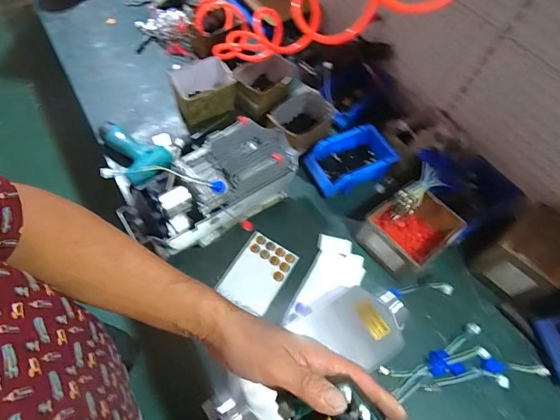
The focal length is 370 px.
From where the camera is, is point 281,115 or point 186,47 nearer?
point 281,115

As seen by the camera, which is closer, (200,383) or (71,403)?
(71,403)

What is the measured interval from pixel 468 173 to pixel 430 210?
166mm

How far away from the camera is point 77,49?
40.86 inches

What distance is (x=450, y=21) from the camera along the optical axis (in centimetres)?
79.8

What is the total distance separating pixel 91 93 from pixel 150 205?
532 millimetres

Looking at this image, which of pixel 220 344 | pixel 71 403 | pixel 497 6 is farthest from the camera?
pixel 497 6

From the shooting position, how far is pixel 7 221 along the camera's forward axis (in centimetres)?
29.3

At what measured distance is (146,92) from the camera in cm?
99.9

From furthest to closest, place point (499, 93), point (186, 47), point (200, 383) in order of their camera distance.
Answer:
point (200, 383) → point (186, 47) → point (499, 93)

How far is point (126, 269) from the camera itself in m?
0.33

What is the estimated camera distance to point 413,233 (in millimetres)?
839

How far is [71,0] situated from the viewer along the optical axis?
3.741 feet

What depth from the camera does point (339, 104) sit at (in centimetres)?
102.7

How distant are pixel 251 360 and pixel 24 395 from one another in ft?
0.53

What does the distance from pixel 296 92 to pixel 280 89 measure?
4.3 centimetres

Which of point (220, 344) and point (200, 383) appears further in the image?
point (200, 383)

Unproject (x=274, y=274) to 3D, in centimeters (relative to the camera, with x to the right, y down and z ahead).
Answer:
(-1.7, 13.8, 79.4)

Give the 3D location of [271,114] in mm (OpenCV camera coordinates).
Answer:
(-25, -234, 894)

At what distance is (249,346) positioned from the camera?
31.3cm

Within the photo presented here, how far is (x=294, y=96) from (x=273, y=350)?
0.75m

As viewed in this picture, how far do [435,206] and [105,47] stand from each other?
100.7 centimetres

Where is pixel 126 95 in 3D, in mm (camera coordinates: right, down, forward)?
(-436, -322, 987)
